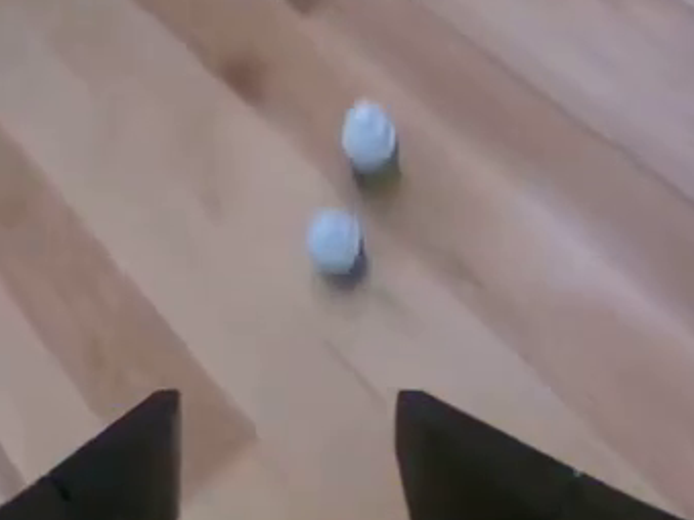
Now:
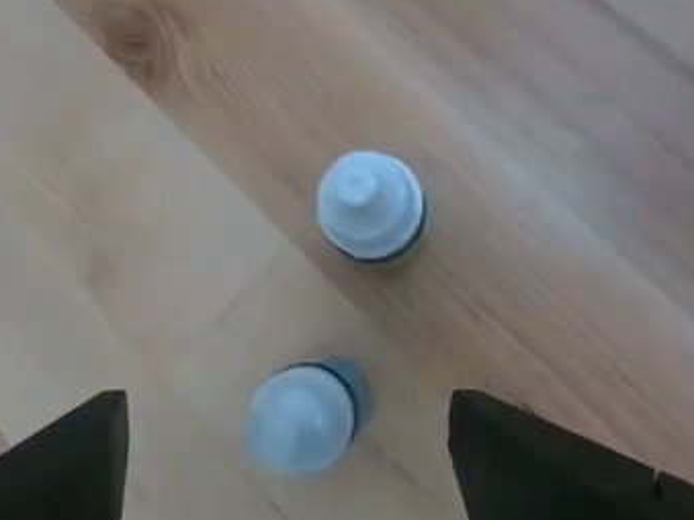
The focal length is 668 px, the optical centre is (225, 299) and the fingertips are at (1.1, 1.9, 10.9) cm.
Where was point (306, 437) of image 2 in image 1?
[335, 236]
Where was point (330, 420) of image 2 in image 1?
[347, 230]
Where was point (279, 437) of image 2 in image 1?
[320, 234]
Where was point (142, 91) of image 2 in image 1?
[245, 105]
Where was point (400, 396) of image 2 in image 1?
[386, 256]
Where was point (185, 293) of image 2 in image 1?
[261, 208]
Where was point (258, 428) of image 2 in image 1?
[311, 231]
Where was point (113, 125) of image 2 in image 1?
[227, 124]
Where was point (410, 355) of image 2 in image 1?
[391, 234]
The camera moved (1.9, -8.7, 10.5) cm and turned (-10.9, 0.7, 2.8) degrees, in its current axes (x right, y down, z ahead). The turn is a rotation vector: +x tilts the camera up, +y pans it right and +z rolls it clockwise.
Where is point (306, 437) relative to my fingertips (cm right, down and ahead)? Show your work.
In image 1: (335, 236)
Lens distortion: small
With the camera's turn undone = (335, 236) rotated by (10.9, -0.7, -2.8) degrees = (324, 99)
Parallax in y = 99 − 437 = -338 px
Pixels from centre = 99 − 299 = -200 px
Depth = (focal length × move down − pixels from centre × move ahead) / parallax = (668 × (-8.7) − (-200) × 10.5) / (-338) = (-5811.6 − (-2100)) / (-338) = -3711.6 / (-338) = 11.0 cm
Right of the camera = (x − centre x) × depth / focal length = (306 − 225) × 11.0 / 668 = 1.3 cm
Down from the camera = (y − centre y) × depth / focal length = (437 − 299) × 11.0 / 668 = 2.3 cm
From the fingertips = (right, down, depth) − fingertips = (1.3, 2.3, 11.0) − (1.1, 1.9, 10.9) = (0.2, 0.4, 0.1) cm
Between the fingers? yes
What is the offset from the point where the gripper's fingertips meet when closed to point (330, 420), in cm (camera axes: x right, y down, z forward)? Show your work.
In image 1: (347, 230)
Lens distortion: small
With the camera's turn undone = (347, 230) rotated by (10.9, -0.7, -2.8) degrees = (336, 92)
Parallax in y = 92 − 420 = -328 px
Pixels from centre = 92 − 299 = -207 px
Depth = (focal length × move down − pixels from centre × move ahead) / parallax = (668 × (-8.7) − (-207) × 10.5) / (-328) = (-5811.6 − (-2173.5)) / (-328) = -3638.1 / (-328) = 11.1 cm
Right of the camera = (x − centre x) × depth / focal length = (330 − 225) × 11.1 / 668 = 1.7 cm
Down from the camera = (y − centre y) × depth / focal length = (420 − 299) × 11.1 / 668 = 2.0 cm
From the fingertips = (right, down, depth) − fingertips = (1.7, 2.0, 11.1) − (1.1, 1.9, 10.9) = (0.6, 0.1, 0.2) cm
Between the fingers? yes
